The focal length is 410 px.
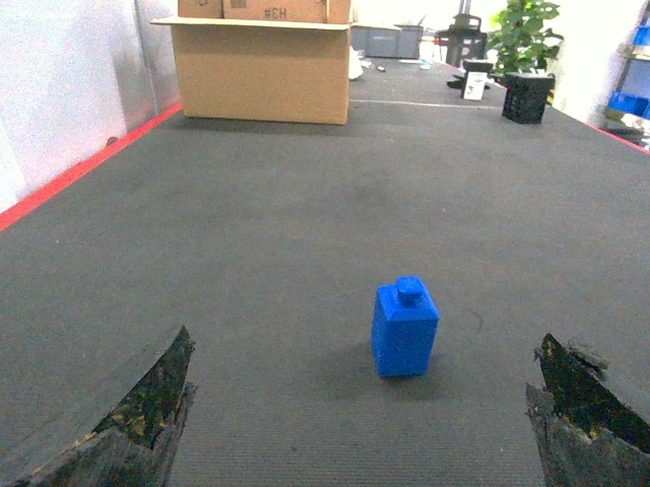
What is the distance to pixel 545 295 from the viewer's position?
483 mm

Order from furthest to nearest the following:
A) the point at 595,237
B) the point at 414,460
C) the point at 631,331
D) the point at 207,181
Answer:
1. the point at 207,181
2. the point at 595,237
3. the point at 631,331
4. the point at 414,460

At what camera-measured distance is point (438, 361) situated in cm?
38.4

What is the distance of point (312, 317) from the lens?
434 mm

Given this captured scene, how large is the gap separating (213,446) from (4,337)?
9.98 inches

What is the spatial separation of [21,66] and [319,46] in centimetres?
63.3

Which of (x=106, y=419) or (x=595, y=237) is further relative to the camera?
(x=595, y=237)

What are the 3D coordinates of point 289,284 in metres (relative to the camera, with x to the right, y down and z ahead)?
(-0.052, 0.036, 0.483)

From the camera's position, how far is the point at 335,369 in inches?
14.70

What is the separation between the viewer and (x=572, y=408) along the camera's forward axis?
8.5 cm

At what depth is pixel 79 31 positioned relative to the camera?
2.677 ft

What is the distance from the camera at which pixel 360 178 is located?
2.613 feet

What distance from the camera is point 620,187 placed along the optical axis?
82.1 centimetres

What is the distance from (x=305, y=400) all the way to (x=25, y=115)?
2.247 feet

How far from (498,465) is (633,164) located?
0.944 m

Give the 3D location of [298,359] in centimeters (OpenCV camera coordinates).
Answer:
(-3.4, 9.8, 38.2)

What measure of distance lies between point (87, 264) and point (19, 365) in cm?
16.7

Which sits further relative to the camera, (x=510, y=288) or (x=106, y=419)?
(x=510, y=288)

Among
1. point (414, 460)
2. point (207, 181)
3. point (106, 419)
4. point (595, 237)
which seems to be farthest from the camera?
point (207, 181)

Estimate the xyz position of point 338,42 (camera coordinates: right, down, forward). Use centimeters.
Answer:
(1.0, -53.2, 102.2)

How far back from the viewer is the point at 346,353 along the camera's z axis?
15.35 inches

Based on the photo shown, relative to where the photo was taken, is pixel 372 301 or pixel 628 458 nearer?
pixel 628 458

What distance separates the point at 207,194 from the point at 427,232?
0.375 metres
